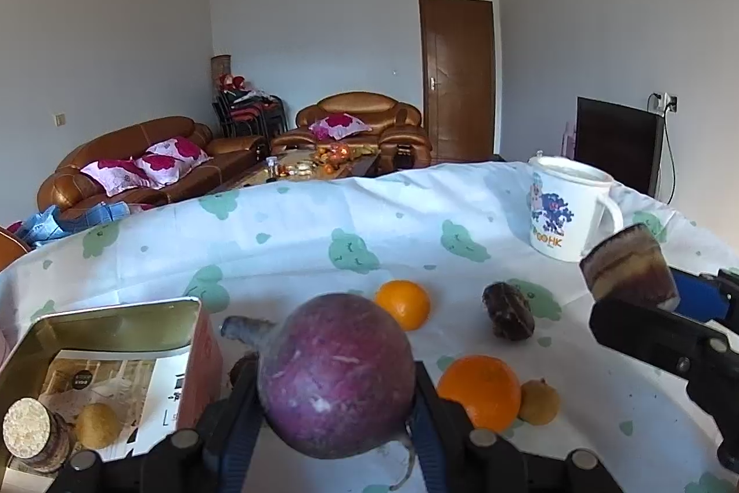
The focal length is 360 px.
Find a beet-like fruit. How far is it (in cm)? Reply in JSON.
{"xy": [335, 374], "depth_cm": 8.2}
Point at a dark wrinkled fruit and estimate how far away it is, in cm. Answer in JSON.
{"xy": [506, 303], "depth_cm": 21.8}
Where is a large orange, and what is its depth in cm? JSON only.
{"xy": [483, 385], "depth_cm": 15.9}
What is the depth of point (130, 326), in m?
0.222
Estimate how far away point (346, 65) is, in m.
3.621
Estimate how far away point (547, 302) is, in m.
0.261
